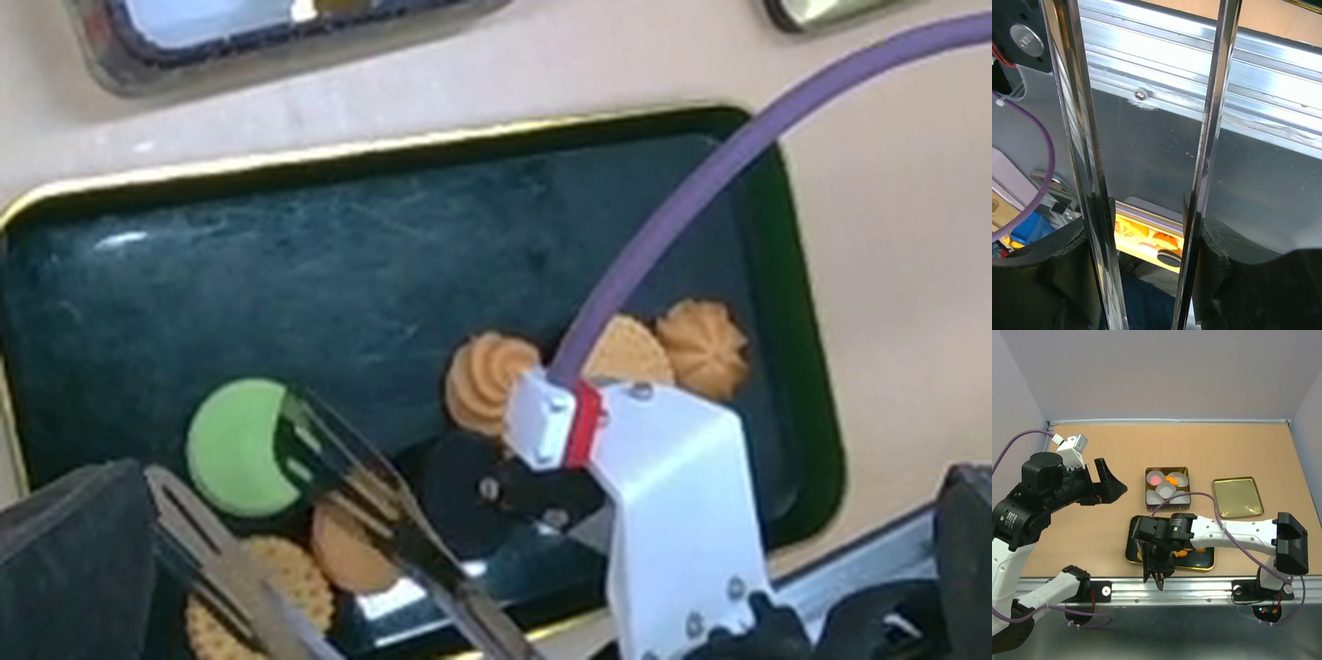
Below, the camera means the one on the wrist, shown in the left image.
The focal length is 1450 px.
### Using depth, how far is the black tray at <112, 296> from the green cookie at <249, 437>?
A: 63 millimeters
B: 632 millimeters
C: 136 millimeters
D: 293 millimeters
A

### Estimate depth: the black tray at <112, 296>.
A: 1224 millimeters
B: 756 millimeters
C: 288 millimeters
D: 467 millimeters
D

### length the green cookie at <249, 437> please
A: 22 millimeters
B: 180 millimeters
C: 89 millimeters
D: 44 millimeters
D

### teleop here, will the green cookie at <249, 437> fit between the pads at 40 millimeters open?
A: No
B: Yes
B

